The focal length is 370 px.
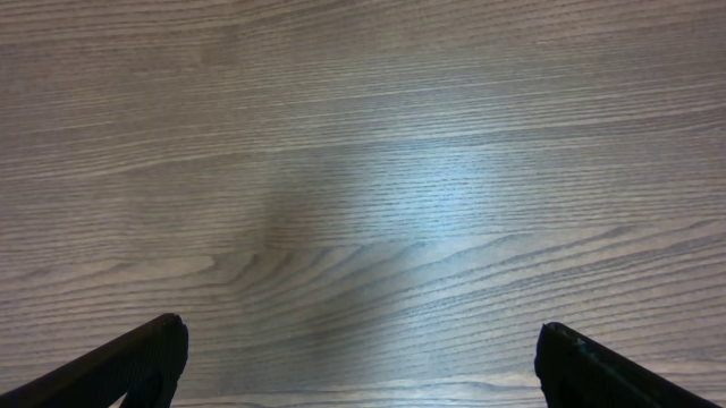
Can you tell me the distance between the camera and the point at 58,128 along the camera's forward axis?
332mm

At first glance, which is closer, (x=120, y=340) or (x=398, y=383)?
(x=120, y=340)

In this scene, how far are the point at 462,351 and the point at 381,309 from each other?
7.9 centimetres

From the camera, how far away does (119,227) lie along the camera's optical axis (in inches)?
12.88

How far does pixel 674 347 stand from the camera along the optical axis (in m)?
0.320

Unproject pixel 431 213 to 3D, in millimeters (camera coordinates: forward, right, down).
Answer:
(326, 60, 8)

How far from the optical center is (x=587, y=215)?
326 mm

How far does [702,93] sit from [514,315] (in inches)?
10.40

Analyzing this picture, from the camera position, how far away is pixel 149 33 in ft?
1.102

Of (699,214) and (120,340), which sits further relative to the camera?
(699,214)

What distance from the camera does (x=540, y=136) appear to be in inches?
12.96

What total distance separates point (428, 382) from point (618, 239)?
21.1cm

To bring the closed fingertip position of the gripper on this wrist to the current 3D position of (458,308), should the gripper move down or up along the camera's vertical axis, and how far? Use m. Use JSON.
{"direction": "down", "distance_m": 0.057}

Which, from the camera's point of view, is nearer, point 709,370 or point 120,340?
point 120,340

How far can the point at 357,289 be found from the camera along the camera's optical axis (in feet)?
1.062

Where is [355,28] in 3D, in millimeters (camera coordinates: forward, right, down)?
(335, -8, -161)

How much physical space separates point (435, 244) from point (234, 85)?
0.755 feet

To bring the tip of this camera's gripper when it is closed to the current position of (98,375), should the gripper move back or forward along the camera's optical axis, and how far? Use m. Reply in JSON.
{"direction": "back", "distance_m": 0.030}

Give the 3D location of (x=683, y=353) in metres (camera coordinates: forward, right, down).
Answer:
(0.319, 0.279, 0.130)

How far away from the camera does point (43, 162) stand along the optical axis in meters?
0.330

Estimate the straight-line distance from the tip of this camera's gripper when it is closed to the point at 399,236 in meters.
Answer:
0.233

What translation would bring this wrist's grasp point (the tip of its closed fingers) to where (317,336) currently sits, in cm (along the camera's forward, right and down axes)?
(22.7, -4.0, 8.1)

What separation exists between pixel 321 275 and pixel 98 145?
23.5 centimetres

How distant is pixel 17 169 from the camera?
330mm

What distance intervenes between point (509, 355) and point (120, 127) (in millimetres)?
403
